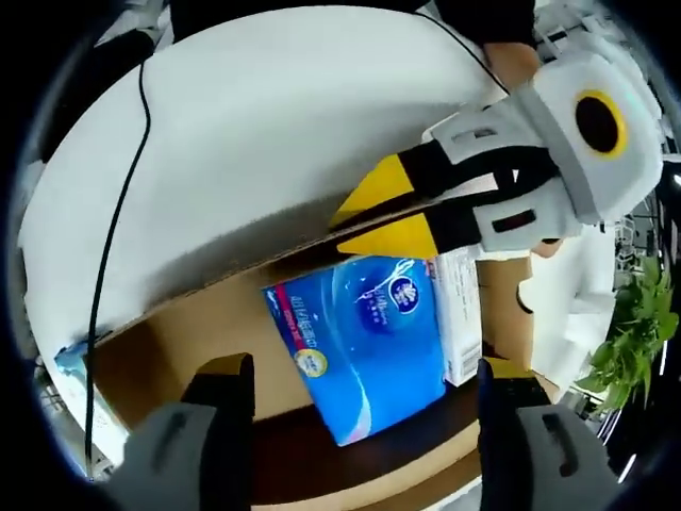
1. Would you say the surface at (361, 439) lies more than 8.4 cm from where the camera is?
yes
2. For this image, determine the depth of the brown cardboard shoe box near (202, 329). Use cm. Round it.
14 cm
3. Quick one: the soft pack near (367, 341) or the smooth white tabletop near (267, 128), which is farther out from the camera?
the smooth white tabletop
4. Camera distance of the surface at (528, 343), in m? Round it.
0.13 m
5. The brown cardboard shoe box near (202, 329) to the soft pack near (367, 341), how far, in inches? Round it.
5 in
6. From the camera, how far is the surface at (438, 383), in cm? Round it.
14 cm
